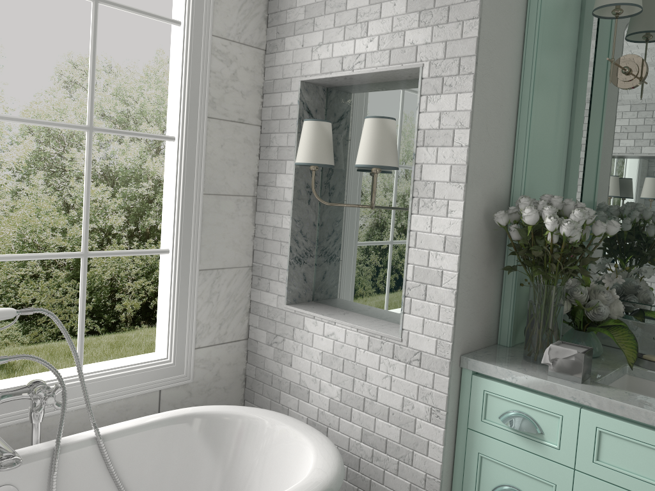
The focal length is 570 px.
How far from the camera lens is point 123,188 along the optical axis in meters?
7.77

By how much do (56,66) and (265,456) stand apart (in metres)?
6.28

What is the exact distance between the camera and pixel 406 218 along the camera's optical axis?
8.22 ft

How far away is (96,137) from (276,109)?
5.40 metres

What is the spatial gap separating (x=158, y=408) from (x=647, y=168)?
241cm

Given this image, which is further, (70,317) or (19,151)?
(70,317)

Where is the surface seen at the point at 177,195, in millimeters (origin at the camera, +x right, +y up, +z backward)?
(-689, 118, -2603)

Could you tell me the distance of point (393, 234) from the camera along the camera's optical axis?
255cm

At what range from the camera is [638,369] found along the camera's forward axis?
2200 millimetres

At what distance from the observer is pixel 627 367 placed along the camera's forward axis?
2225 millimetres

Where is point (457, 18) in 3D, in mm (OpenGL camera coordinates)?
(488, 760, -2123)

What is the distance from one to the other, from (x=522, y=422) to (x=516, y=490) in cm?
26

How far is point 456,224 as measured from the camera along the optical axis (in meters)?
2.12

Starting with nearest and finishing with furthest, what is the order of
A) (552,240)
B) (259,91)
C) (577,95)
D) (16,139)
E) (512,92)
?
(552,240), (512,92), (577,95), (259,91), (16,139)

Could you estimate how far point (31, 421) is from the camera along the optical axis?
207 cm

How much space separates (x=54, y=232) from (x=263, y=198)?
5.29 metres

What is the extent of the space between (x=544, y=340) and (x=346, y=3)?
64.4 inches

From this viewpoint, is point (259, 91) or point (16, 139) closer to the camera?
point (259, 91)

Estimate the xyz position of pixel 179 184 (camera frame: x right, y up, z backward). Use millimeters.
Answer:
(-679, 171, -2600)

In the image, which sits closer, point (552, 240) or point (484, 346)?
point (552, 240)

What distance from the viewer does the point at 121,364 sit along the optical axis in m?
2.51

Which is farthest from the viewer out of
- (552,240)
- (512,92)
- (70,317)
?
(70,317)

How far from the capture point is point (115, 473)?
2.16 m
